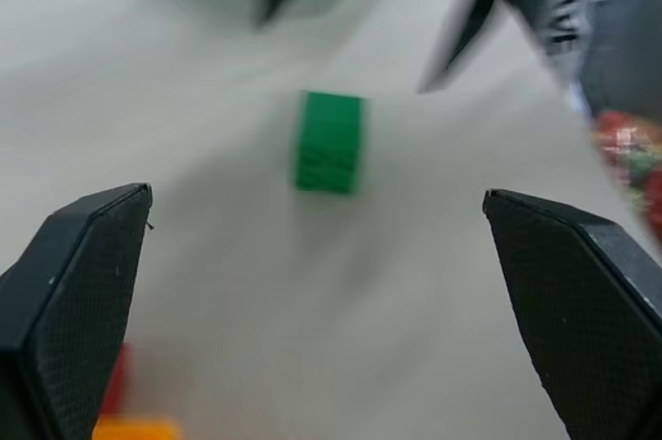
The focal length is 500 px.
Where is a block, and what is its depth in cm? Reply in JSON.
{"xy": [329, 143], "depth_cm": 25.6}
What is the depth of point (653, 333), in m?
0.06
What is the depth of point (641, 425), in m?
0.06
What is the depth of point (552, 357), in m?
0.08
